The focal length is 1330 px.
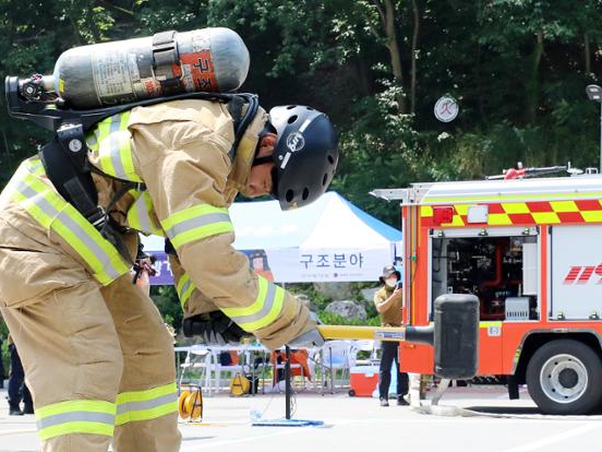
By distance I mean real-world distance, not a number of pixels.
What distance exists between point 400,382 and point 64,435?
38.1 feet

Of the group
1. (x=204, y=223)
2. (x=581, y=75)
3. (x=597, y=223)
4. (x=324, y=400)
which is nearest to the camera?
(x=204, y=223)

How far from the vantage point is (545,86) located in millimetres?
31483

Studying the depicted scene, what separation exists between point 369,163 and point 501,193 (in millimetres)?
16836

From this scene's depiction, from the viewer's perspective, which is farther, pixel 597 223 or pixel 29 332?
pixel 597 223

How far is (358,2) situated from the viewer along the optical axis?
33.1m

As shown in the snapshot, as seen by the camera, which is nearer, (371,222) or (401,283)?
(401,283)

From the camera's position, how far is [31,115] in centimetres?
540

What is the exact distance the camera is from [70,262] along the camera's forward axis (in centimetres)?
512

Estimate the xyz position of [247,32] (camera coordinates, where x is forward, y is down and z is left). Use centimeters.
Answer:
(3459, -503, 140)

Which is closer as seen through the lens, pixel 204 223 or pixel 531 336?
pixel 204 223

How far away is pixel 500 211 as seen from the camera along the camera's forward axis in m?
14.8

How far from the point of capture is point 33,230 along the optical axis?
202 inches

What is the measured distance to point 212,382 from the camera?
801 inches

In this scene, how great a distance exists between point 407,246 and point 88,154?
33.4 ft

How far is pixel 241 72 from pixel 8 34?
32.4m

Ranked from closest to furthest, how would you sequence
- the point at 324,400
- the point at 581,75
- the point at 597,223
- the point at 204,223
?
the point at 204,223
the point at 597,223
the point at 324,400
the point at 581,75

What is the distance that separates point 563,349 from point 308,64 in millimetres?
21822

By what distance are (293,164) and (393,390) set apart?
13246 mm

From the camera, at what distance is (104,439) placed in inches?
194

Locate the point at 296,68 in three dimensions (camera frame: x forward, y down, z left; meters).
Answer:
(35.78, -4.23, 0.13)

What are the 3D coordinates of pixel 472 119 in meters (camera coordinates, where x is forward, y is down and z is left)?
(32.98, -2.63, -4.25)

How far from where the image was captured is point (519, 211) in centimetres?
1472
